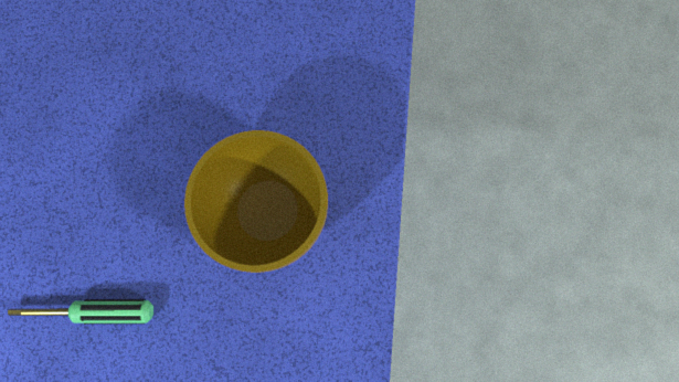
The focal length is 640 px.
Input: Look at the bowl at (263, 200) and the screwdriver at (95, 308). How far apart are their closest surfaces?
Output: 6.4 cm
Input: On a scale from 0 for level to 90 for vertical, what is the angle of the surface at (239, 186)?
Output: 43 degrees
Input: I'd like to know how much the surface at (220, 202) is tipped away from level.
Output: 52 degrees
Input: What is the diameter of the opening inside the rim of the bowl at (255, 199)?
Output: 8.8 cm
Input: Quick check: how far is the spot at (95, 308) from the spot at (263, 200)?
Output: 14.0 cm
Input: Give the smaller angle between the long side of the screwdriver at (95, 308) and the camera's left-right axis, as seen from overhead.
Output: 0 degrees
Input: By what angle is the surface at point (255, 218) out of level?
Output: 0 degrees
